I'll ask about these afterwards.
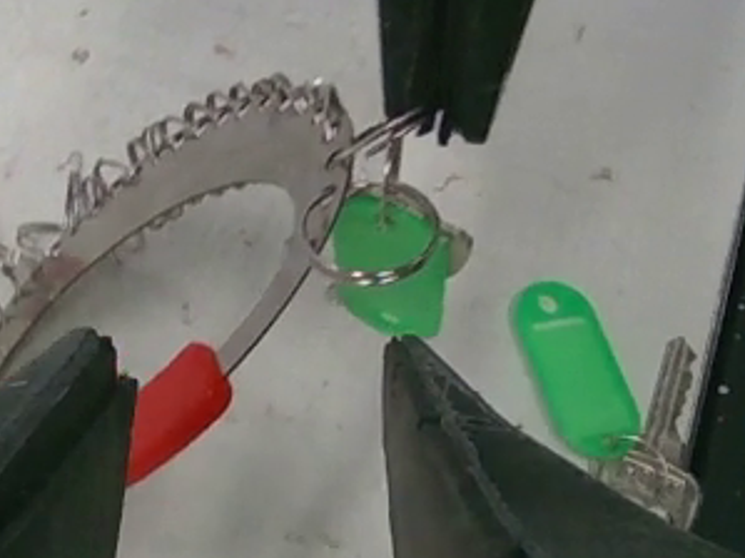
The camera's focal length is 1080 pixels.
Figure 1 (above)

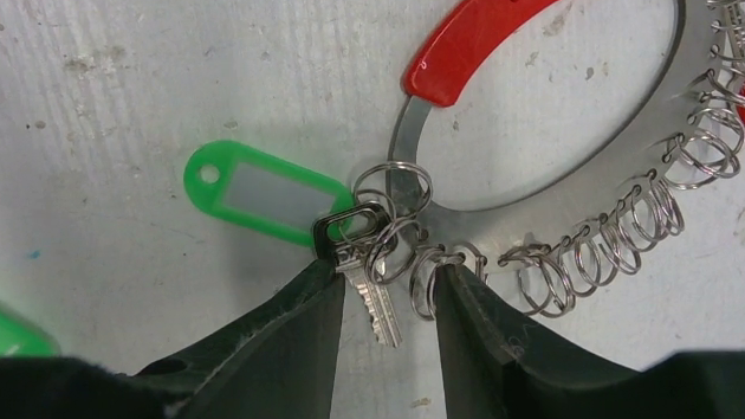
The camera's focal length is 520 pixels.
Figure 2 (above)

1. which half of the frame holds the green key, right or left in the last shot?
left
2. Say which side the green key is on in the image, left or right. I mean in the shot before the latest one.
right
